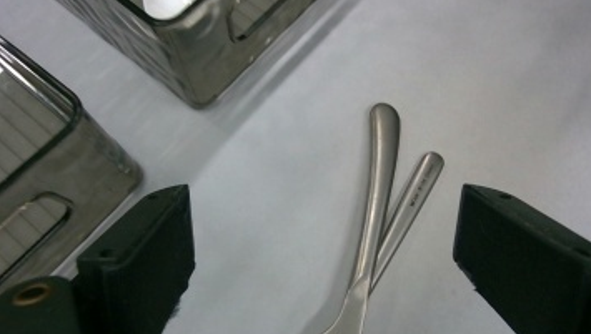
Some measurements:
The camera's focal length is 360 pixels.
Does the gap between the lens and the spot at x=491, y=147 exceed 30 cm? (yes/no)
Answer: no
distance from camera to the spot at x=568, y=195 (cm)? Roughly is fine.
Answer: 21 cm
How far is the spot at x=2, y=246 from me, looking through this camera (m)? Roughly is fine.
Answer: 0.19 m
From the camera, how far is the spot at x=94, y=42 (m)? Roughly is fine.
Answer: 0.23 m
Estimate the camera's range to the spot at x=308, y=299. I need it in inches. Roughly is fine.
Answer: 7 in
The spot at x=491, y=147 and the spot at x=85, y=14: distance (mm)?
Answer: 255 mm
